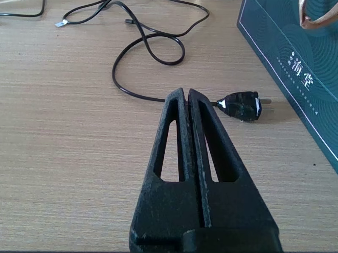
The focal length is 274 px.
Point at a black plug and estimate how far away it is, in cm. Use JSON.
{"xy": [240, 105], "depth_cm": 29.0}
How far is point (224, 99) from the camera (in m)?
0.29
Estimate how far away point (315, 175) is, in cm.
26.0
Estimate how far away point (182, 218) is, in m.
0.07
